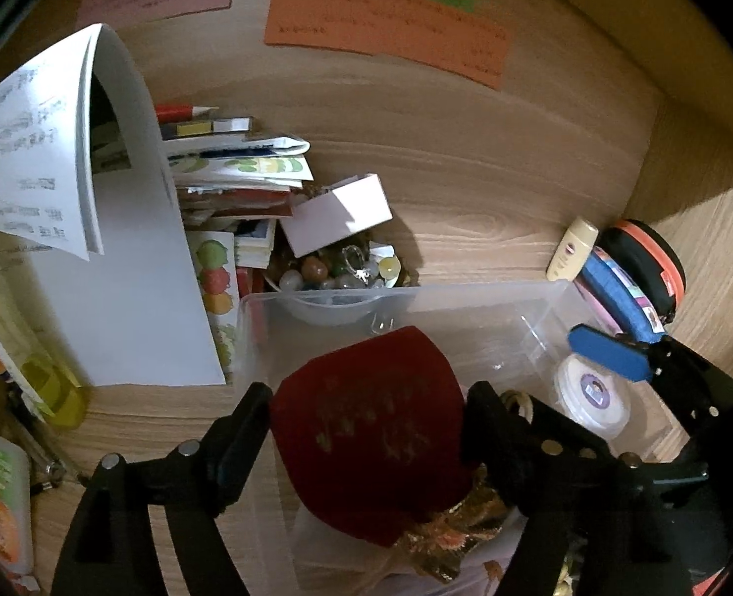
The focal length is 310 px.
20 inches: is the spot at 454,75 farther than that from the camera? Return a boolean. false
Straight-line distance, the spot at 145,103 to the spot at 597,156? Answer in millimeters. roughly 448 millimeters
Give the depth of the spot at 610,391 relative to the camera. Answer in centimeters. It's about 15.2 centimeters away.
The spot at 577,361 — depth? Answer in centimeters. The spot at 577,361 sits about 16.6 centimeters away.
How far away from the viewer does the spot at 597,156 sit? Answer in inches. Its depth is about 11.1 inches.
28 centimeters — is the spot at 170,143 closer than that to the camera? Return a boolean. true
